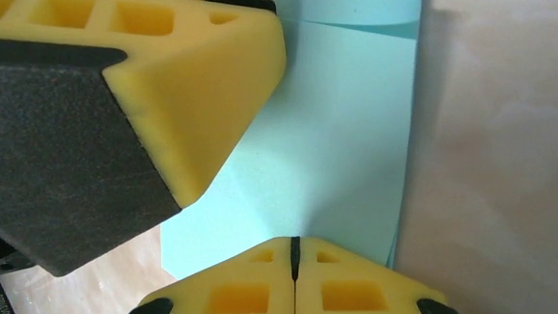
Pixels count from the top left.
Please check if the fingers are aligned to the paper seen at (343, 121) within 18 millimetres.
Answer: no
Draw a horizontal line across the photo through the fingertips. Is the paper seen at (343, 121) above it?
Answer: yes
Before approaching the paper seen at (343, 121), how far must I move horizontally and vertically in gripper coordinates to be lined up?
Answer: right: 0.010 metres, up: 0.034 metres
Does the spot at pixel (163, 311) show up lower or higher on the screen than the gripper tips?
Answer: lower
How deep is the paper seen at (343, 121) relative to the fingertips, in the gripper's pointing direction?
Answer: approximately 0.006 metres
